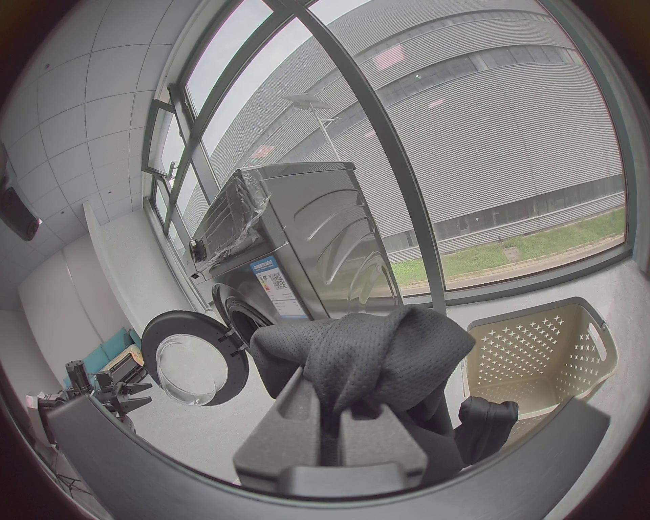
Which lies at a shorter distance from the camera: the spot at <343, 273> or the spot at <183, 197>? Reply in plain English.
The closer one is the spot at <343, 273>.
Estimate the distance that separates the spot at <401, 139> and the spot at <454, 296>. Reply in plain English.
They're about 33.6in apart.
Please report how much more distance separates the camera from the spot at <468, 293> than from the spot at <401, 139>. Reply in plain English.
By about 4.7in.
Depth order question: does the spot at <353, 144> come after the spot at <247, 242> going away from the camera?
yes
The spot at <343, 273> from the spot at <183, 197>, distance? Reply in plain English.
My estimate is 109.7in.
